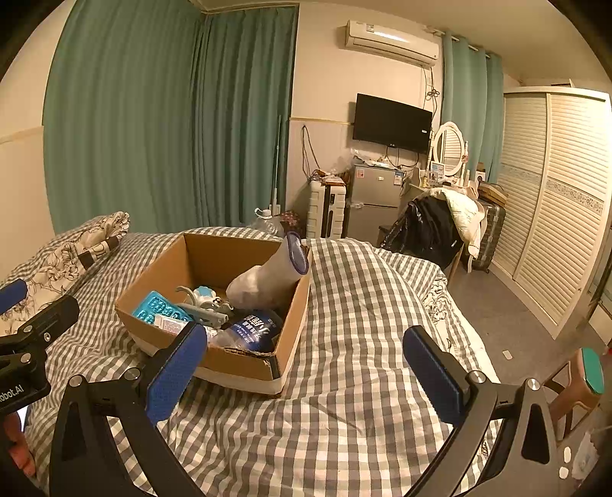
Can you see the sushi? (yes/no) no
